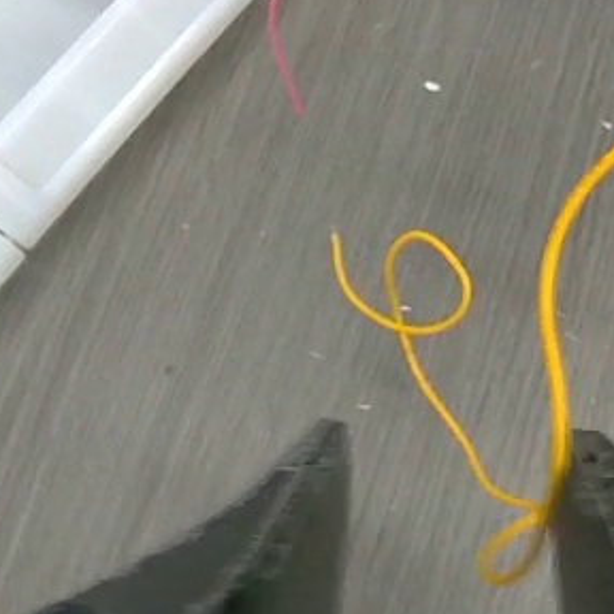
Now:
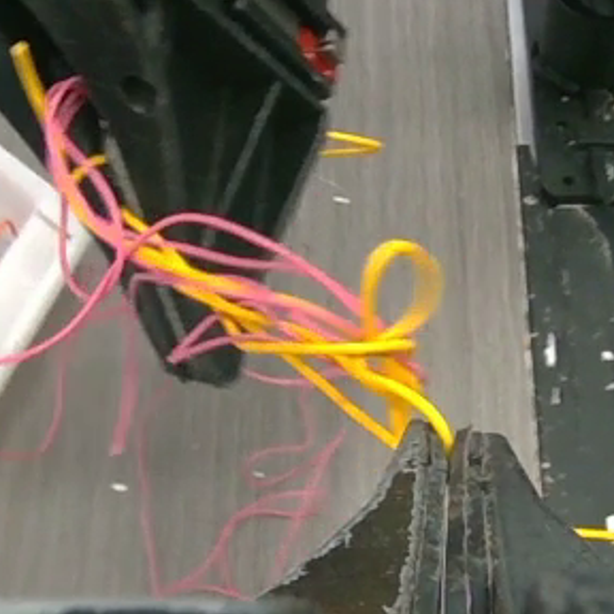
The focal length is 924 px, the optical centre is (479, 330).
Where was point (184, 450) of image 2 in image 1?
[519, 67]
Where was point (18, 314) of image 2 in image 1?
out of view
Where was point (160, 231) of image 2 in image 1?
out of view
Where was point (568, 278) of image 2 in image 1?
out of view
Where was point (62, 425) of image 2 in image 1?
out of view
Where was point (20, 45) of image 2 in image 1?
out of view
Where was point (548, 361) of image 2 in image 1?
out of view
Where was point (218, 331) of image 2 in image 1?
out of view
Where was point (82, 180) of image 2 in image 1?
out of view
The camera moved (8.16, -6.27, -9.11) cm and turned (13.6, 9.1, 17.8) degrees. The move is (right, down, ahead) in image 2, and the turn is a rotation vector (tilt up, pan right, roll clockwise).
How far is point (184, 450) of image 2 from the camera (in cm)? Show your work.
In image 1: (519, 67)
Lens distortion: small
Without the rotation = (519, 67) rotated by (-13.6, -9.1, -17.8) degrees = (328, 311)
Shift in x = 328 - 184 = 144 px
Pixels from centre = 328 - 479 = -151 px
Depth = (focal length × move right - pixels from centre × move ahead) / shift = (924 × 8.16 - (-151) × (-9.11)) / 144 = (7539.84 - 1375.61) / 144 = 6164.23 / 144 = 42.8 cm
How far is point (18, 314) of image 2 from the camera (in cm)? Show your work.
In image 1: out of view, so can't triangulate
Depth ≈ 41.2 cm
